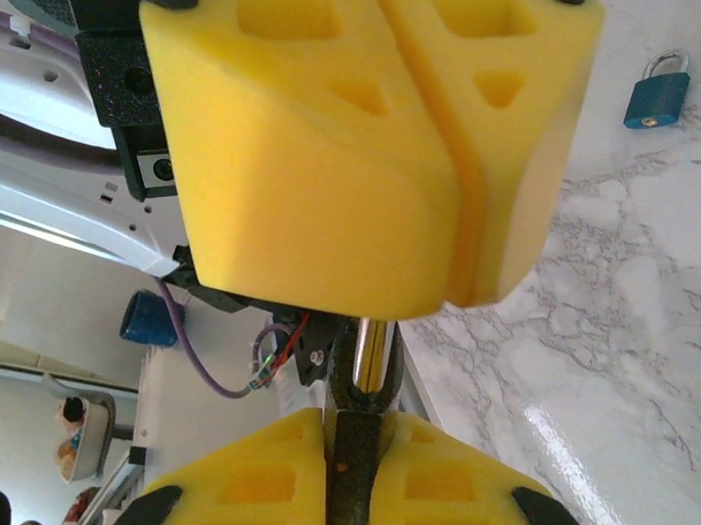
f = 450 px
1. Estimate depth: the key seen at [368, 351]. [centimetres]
7.5 centimetres or so.
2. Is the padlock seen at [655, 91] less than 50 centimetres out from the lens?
Yes.
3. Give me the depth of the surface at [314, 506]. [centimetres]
Roughly 6.3 centimetres from the viewpoint.
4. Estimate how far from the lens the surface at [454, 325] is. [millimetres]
304 millimetres from the camera.
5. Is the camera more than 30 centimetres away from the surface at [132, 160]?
No.
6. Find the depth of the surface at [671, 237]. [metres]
That's 0.215 metres.
